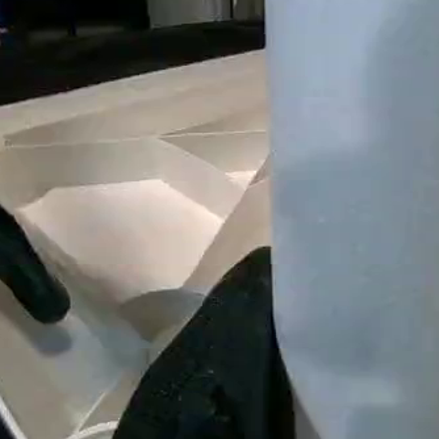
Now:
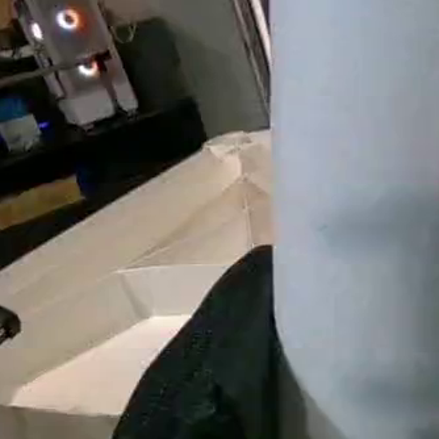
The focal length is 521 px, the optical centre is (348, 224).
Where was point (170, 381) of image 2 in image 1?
on the gripper
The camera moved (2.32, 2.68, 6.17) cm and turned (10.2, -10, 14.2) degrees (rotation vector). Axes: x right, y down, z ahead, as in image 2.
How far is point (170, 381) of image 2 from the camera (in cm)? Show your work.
Same point in image 1: it moves with the camera, so can't triangulate
Depth ≈ 6.3 cm
